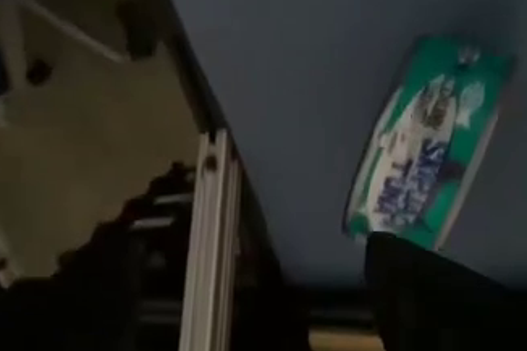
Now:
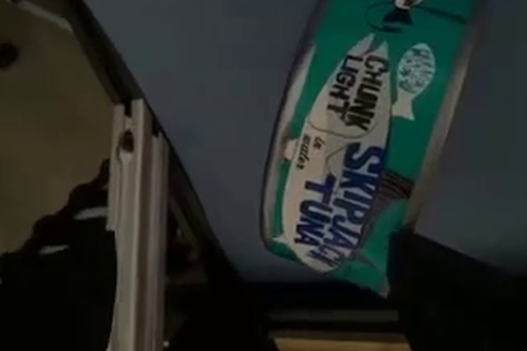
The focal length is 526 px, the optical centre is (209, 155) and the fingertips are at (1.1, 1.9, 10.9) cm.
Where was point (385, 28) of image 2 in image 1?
[453, 72]
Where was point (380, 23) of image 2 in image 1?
[449, 69]
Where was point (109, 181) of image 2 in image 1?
[181, 195]
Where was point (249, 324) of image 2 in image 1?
[293, 320]
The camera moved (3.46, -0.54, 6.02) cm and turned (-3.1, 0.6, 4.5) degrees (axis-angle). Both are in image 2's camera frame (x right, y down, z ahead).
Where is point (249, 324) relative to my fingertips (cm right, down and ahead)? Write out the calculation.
In image 1: (293, 320)
Lens distortion: small
Corrected for the turn = (293, 320) rotated by (3.1, -0.6, -4.5) degrees = (298, 282)
Shift in x = 298 - 249 = 49 px
Pixels from centre = 298 - 209 = 89 px
Depth = (focal length * move right - pixels from centre * move ahead) / shift = (526 * 3.46 - 89 * 6.02) / 49 = (1819.96 - 535.78) / 49 = 1284.18 / 49 = 26.2 cm
Right of the camera = (x - centre x) * depth / focal length = (249 - 209) * 26.2 / 526 = 2.0 cm
Down from the camera = (y - centre y) * depth / focal length = (324 - 155) * 26.2 / 526 = 8.4 cm
From the fingertips = (right, down, depth) - fingertips = (2.0, 8.4, 26.2) - (1.1, 1.9, 10.9) = (0.9, 6.5, 15.3) cm
Is that point where the fingertips would close? no
